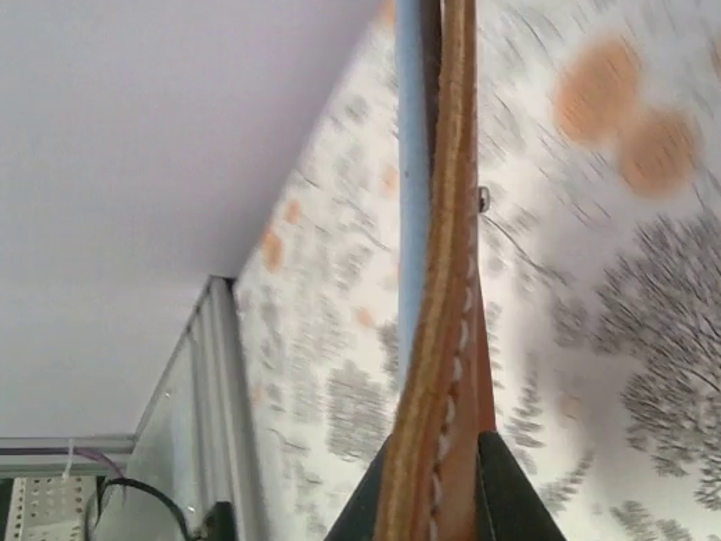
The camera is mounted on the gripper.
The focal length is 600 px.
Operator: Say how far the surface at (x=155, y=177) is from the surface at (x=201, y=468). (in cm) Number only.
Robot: 23.8
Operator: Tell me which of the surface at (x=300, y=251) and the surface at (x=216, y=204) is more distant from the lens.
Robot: surface at (x=216, y=204)
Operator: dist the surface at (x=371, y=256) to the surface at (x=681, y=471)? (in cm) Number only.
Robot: 20.7
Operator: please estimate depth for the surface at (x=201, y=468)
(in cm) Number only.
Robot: 51.0
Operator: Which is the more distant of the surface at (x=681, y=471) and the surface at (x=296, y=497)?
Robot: surface at (x=296, y=497)
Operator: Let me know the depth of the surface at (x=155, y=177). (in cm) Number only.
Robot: 49.2
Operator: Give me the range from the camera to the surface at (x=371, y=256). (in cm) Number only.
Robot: 33.9
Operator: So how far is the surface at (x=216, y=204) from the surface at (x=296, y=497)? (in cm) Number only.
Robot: 26.1
